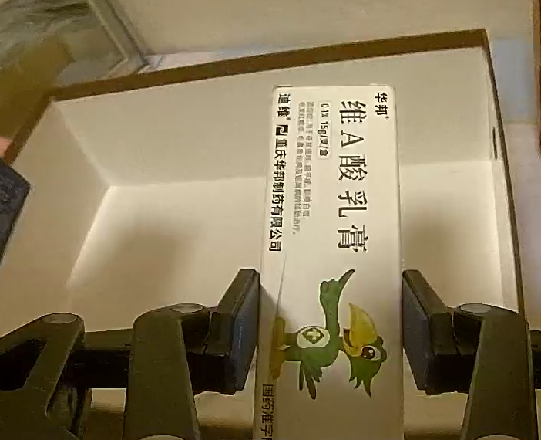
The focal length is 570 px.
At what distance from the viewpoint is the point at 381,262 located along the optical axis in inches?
5.45

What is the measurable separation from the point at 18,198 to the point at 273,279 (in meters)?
0.180

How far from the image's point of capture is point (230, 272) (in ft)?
1.379

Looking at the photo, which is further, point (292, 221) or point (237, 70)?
point (237, 70)

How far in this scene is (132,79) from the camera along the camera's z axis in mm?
411

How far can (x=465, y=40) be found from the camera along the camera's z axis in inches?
13.03

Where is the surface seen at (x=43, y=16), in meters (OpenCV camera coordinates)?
(-0.246, -0.207, 0.553)

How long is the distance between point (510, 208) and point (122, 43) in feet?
1.614

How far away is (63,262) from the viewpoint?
0.459m

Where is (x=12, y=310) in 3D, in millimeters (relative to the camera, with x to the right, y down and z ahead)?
(-193, 72, 399)

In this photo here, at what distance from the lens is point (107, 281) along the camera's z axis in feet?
1.481

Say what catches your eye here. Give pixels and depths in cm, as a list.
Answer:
- storage box [176, 137]: 45.0 cm
- narrow white ointment box [334, 197]: 14.7 cm

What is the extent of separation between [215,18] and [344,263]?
0.509 m

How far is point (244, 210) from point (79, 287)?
15.1cm

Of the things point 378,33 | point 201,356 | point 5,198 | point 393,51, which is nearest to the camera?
point 201,356

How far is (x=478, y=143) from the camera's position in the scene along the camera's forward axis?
0.396 meters

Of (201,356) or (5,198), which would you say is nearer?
(201,356)

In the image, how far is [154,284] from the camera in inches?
17.12
